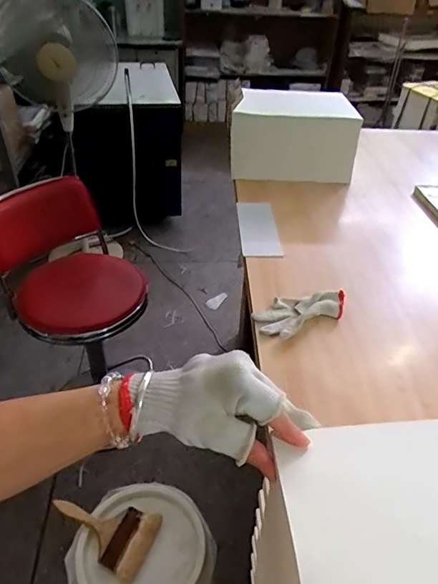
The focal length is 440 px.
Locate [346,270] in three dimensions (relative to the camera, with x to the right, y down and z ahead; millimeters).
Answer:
(296, -51, 1025)

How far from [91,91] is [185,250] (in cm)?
92.6

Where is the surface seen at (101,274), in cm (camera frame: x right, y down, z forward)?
(-36.7, -5.5, 137.8)

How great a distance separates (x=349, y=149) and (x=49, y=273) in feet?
3.240

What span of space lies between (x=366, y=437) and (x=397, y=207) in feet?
3.635

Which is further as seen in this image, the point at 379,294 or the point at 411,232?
the point at 411,232

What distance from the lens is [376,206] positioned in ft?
4.260

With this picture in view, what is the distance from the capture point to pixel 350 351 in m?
0.810

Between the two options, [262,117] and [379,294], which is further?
[262,117]

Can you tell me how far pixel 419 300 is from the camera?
950mm

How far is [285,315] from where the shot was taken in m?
0.879

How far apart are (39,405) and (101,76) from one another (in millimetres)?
1822

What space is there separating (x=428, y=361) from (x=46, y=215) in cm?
108.0

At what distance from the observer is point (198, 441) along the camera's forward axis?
33.2 centimetres

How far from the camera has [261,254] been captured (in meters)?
1.053

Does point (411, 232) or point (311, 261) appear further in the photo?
point (411, 232)

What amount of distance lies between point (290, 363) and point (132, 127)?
1.764m

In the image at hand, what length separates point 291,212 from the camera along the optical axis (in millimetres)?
1347

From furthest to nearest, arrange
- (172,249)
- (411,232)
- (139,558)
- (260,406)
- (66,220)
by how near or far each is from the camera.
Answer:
(172,249) → (66,220) → (411,232) → (139,558) → (260,406)

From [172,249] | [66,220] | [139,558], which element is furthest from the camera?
[172,249]

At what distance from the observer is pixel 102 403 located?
341 mm

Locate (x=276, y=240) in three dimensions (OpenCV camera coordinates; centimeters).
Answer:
(15.0, -13.3, 114.2)

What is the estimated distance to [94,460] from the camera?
1446 millimetres
